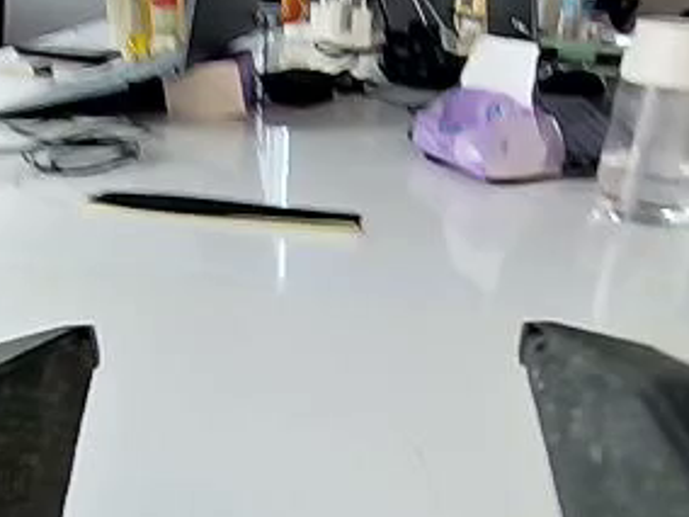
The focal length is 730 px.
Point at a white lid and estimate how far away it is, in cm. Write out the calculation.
Pixel: (682, 54)
Endpoints: (680, 88), (685, 20)
Size in pixels = √((685 − 680)² + (88 − 20)²) = 68 px
Real size ≈ 5.0 cm
Depth = focal length × real size / size in pixels = 730 × 5.0 / 68 = 53.7 cm
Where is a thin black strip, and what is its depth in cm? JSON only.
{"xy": [224, 212], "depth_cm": 57.7}
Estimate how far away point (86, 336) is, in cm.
10.0
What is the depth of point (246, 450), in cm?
32.0
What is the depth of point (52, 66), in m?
1.052
